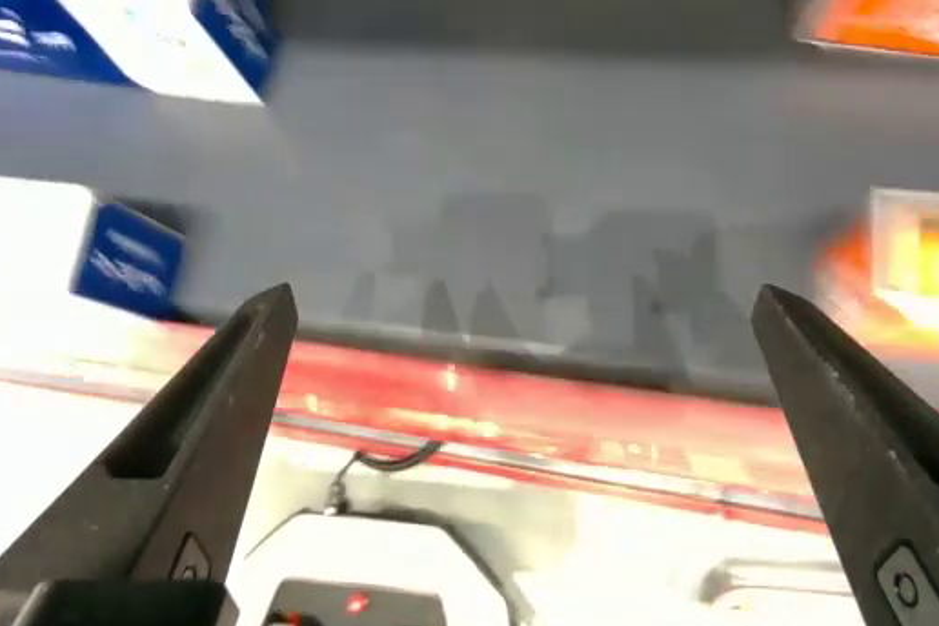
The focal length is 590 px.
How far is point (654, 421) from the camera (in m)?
0.225
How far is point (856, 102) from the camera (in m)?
0.246
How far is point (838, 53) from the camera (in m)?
0.251
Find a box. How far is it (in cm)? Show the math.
Location: (17, 237)
Edges: (28, 295), (43, 181)
Size in the image = sqrt((43 - 28)^2 + (295 - 181)^2) = 115 px
True size ≈ 4.1 cm
Depth = focal length * true size / size in the image = 590 * 4.1 / 115 = 21.0 cm
